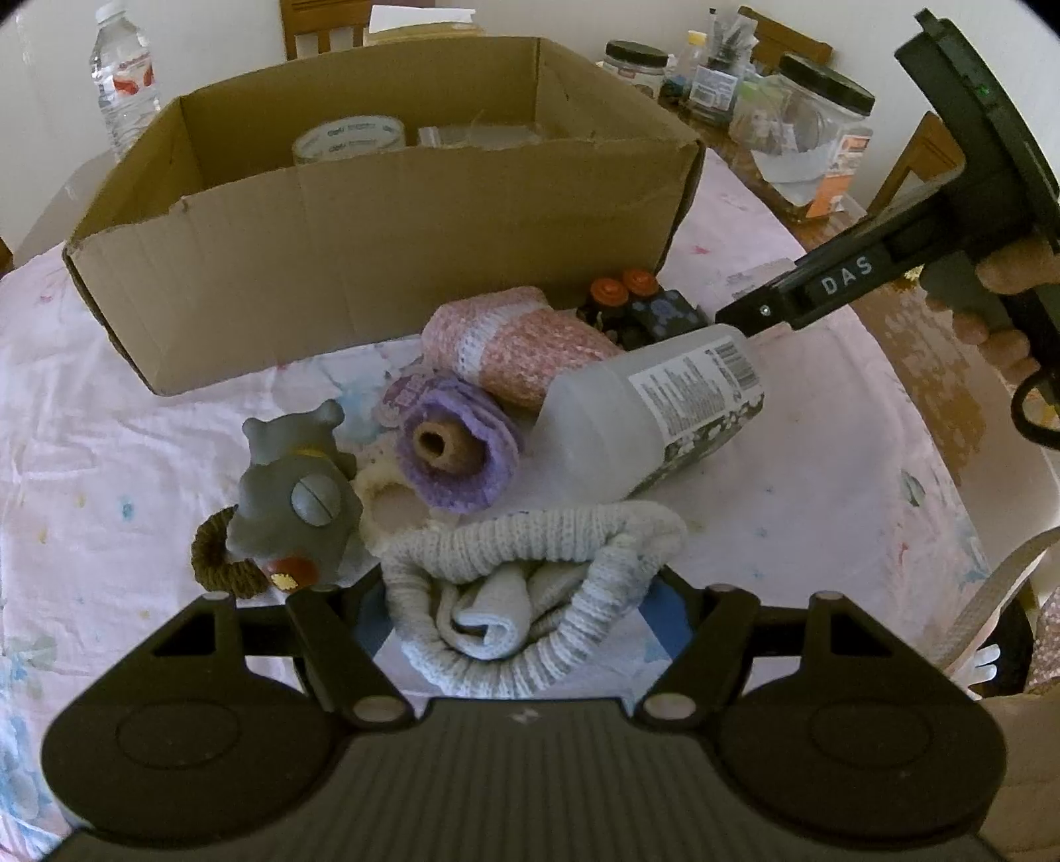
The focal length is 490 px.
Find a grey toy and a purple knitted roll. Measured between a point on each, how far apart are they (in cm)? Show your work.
Grey toy: at (296, 516), depth ≈ 14.0 cm
Purple knitted roll: at (447, 399), depth ≈ 17.3 cm
Gap across the image ≈ 5.7 cm
Depth gap = 17.3 - 14.0 = 3.3 cm
Straight-line distance = √(gap across the image² + depth gap²) = √(5.7² + 3.3²) = 6.6 cm
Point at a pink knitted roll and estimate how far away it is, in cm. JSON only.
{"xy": [505, 342], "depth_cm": 19.5}
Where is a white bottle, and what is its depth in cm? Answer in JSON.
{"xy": [627, 420], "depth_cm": 15.3}
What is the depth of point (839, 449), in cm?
23.1
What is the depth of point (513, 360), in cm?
19.1
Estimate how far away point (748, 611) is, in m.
0.084
